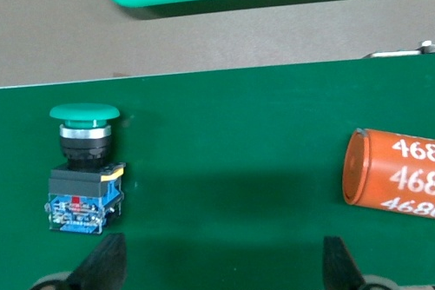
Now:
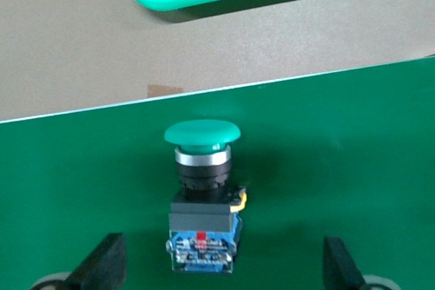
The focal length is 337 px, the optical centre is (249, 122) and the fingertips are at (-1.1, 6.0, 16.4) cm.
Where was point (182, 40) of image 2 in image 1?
[148, 35]
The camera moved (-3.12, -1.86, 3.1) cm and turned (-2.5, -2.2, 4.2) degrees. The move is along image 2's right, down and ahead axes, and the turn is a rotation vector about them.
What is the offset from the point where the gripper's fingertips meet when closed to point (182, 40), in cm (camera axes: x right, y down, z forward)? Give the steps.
In image 1: (148, 35)
Lens distortion: small
With the camera's turn undone = (148, 35) rotated by (2.5, 2.2, -4.2) degrees = (154, 27)
Shift in x = 154 - 182 = -28 px
Pixels from centre = 154 - 249 = -95 px
Depth = (focal length × move right - pixels from centre × move ahead) / shift = (337 × (-3.12) - (-95) × 3.1) / (-28) = (-1051.44 - (-294.5)) / (-28) = -756.94 / (-28) = 27.0 cm
Right of the camera = (x - centre x) × depth / focal length = (182 - 249) × 27.0 / 337 = -5.4 cm
Down from the camera = (y - centre y) × depth / focal length = (40 - 122) × 27.0 / 337 = -6.6 cm
Offset = (right, down, depth) - fingertips = (-5.4, -6.6, 27.0) - (-1.1, 6.0, 16.4) = (-4.3, -12.6, 10.6) cm
Between the fingers? no
